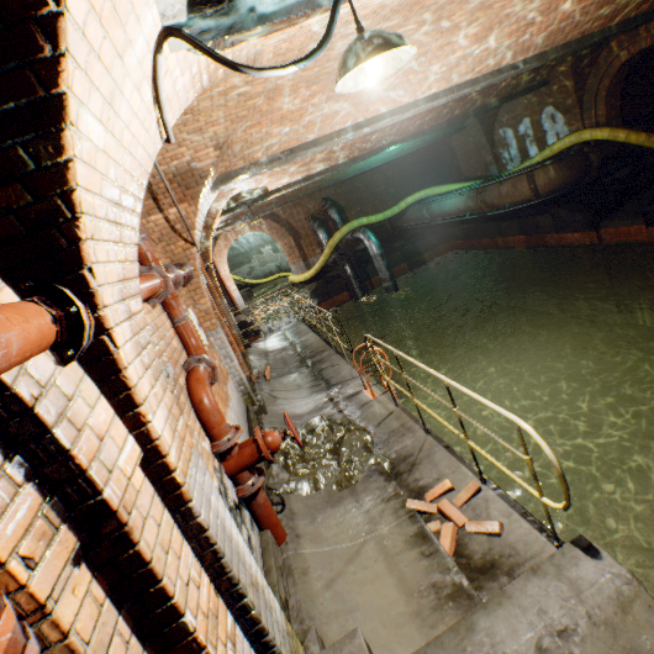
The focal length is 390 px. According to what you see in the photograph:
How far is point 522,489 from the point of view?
1036cm

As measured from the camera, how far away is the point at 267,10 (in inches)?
80.1

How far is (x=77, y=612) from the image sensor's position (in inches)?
54.3

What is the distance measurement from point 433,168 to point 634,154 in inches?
410

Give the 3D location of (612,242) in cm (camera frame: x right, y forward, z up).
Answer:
(942, 1249, 280)

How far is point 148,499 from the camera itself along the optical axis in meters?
1.84

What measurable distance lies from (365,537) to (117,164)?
3.84m

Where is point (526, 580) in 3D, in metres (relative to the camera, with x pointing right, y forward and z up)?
(1.44, 2.89, -1.82)

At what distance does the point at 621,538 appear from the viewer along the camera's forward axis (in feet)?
27.4

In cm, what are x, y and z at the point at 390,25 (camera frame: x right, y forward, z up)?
(69, 408, 328)

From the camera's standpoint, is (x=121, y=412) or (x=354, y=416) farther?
(x=354, y=416)

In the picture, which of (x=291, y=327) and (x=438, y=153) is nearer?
(x=291, y=327)

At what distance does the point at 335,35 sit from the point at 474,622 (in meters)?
5.10

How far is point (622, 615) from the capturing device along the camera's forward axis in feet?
8.26

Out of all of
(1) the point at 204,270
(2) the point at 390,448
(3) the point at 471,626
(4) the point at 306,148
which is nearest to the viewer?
(3) the point at 471,626

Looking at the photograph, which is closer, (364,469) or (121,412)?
(121,412)

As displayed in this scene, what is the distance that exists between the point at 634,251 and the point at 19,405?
15284 mm

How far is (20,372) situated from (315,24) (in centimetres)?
341

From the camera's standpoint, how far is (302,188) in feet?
52.1

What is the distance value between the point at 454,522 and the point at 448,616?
941mm

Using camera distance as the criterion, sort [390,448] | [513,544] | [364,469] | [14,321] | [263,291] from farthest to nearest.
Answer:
1. [263,291]
2. [390,448]
3. [364,469]
4. [513,544]
5. [14,321]

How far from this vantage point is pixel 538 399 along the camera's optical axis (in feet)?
44.5

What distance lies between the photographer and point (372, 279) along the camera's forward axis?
20.6m
